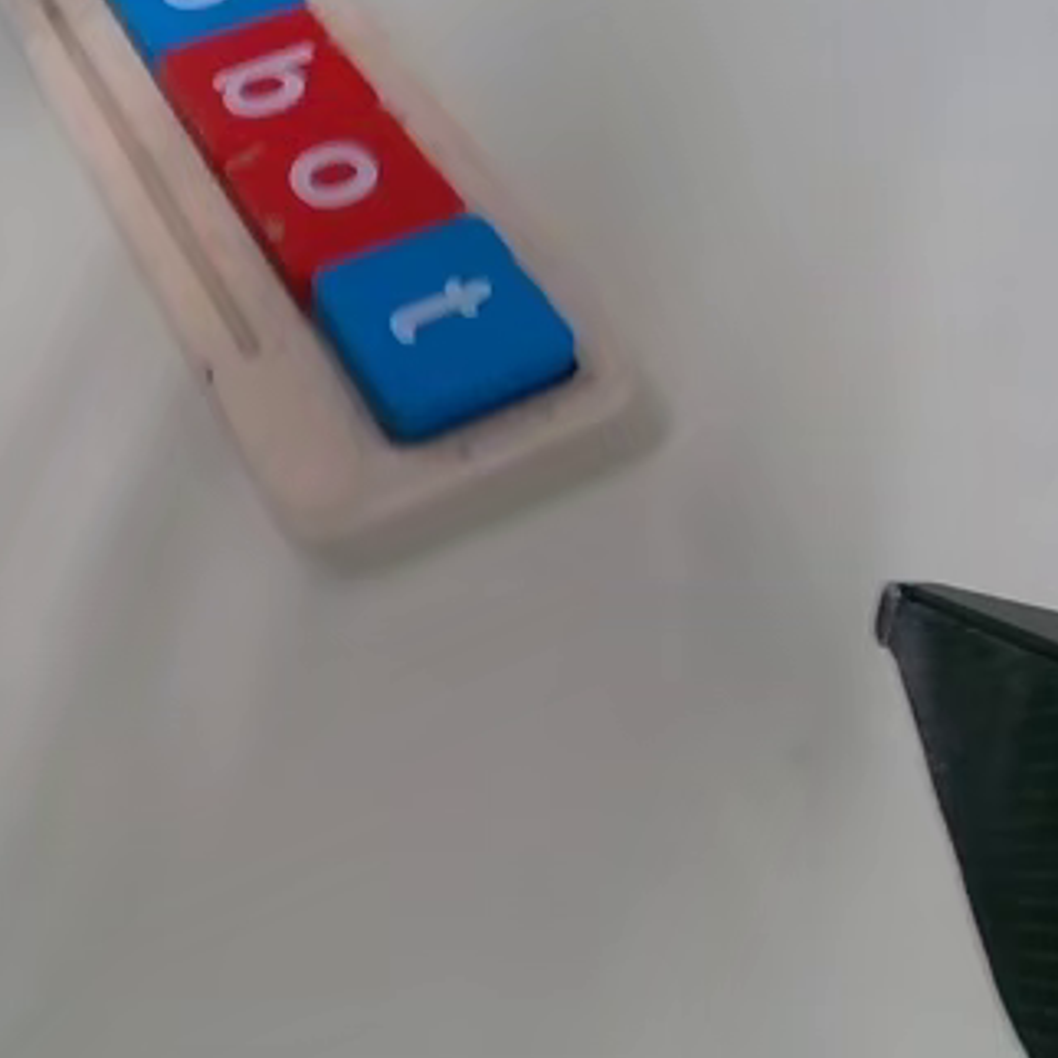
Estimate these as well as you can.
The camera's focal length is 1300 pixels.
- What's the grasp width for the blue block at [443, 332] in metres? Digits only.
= 0.032
